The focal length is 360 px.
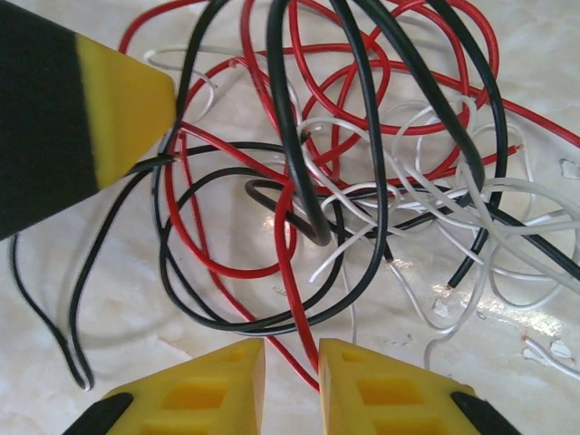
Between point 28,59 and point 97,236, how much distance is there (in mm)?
119

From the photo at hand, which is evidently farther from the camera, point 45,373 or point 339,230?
point 45,373

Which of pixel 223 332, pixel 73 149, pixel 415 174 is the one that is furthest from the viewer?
pixel 223 332

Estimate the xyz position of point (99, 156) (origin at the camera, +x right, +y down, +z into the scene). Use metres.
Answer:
(-0.046, -0.016, 0.085)

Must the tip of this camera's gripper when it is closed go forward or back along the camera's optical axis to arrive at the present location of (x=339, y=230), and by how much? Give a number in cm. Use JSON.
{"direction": "forward", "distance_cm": 6.1}

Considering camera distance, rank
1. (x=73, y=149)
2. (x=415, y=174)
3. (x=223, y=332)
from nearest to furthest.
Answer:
(x=73, y=149) < (x=415, y=174) < (x=223, y=332)

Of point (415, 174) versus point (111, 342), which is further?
point (111, 342)

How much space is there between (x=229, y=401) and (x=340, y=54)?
154 mm

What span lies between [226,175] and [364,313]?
0.09 meters

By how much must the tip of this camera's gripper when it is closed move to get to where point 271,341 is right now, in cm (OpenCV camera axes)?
(-0.9, 1.8, 6.5)

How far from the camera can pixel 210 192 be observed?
17.0 centimetres

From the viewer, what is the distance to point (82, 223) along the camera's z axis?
180 mm

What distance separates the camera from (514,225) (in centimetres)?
14.3

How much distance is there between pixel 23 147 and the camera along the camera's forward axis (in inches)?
2.89

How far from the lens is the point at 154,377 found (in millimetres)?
70

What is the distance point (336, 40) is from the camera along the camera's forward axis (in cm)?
16.6

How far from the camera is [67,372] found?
0.574 feet

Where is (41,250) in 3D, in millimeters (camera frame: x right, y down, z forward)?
(-129, 15, 183)

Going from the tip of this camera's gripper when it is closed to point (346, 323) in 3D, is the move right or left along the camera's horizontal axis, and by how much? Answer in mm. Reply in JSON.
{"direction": "right", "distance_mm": 24}

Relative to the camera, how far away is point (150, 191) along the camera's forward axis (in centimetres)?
16.7

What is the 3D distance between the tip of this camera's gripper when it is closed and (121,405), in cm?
4.4

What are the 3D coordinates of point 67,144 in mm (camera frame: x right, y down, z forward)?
(-50, -17, 79)

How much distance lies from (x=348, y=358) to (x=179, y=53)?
0.17 metres

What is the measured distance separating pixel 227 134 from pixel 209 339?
97 millimetres

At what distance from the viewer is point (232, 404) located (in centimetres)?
6.0

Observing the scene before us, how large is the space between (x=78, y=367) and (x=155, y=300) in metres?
0.05

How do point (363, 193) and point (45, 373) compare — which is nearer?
point (363, 193)
